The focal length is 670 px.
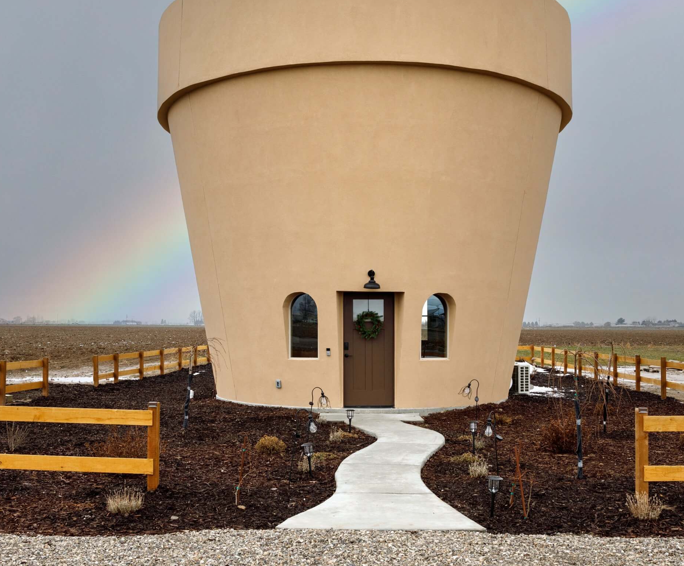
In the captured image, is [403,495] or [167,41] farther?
[167,41]

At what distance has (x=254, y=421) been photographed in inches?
460

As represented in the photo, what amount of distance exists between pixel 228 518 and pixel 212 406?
7.50 meters

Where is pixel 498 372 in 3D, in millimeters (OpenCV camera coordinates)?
(3300, 1887, 14020)

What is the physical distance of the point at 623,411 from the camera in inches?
558

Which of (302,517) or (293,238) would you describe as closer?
(302,517)

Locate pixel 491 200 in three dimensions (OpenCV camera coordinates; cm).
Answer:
(291, -160, 1296)

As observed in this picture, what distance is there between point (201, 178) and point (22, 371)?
18952 millimetres

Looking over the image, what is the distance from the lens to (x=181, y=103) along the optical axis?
14.4 meters

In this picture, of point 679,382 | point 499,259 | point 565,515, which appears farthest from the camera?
point 679,382

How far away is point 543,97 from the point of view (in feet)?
45.4

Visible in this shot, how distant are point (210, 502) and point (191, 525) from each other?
0.72 meters

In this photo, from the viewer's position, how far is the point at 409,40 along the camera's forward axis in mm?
12168

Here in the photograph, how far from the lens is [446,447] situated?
9711 millimetres

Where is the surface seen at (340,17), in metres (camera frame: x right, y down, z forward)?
(-0.02, -4.80, 12.21)

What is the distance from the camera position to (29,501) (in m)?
6.90

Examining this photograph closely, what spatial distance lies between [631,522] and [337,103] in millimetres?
8852

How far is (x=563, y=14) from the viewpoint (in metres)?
14.2

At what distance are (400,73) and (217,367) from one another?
282 inches

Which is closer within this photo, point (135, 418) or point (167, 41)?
point (135, 418)

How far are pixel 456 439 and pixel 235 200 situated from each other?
20.8ft

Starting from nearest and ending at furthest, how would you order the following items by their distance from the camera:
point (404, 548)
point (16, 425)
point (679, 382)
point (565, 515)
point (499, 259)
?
point (404, 548) < point (565, 515) < point (16, 425) < point (499, 259) < point (679, 382)

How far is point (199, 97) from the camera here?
13.8 meters
